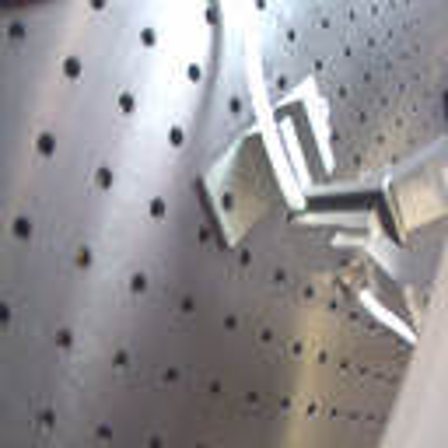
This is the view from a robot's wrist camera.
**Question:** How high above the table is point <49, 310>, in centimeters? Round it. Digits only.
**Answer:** 0

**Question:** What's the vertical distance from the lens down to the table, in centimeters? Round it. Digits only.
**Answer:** 15

